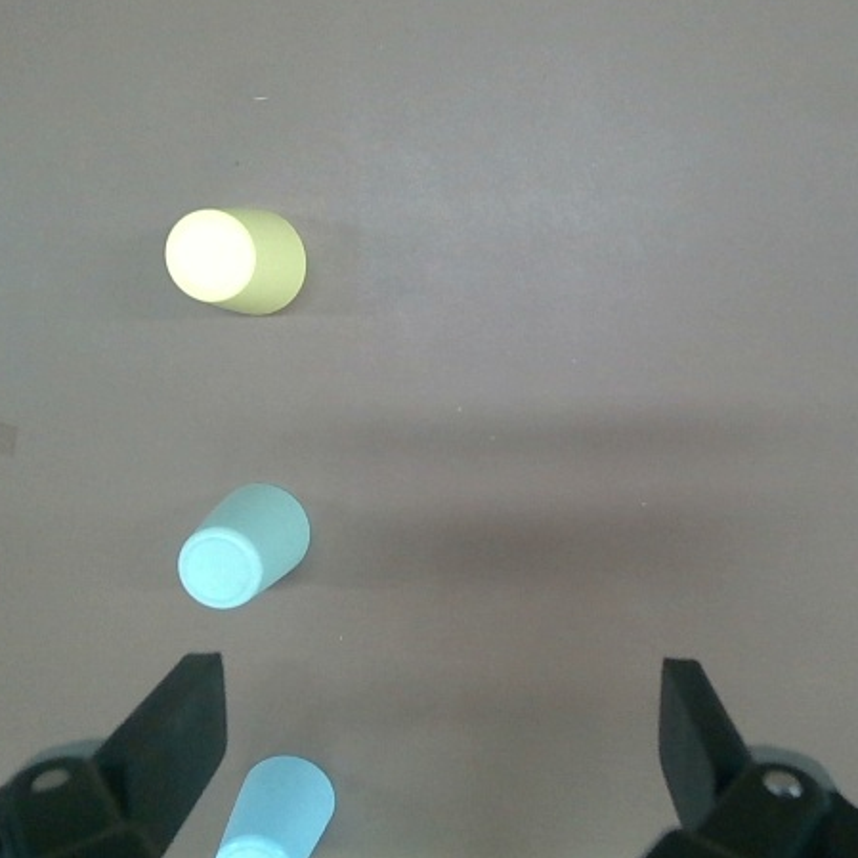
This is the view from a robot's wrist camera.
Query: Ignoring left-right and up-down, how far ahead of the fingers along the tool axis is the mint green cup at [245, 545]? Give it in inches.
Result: 12.3 inches.
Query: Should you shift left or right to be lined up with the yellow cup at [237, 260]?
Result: Left.
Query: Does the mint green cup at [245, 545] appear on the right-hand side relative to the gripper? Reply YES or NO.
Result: NO.
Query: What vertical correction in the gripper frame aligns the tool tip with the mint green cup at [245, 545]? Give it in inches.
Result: 2.7 inches down.
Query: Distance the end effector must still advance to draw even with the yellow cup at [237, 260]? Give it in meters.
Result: 0.305 meters.
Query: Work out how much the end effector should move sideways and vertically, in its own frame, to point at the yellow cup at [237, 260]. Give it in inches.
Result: 5.8 inches left, 4.5 inches up.
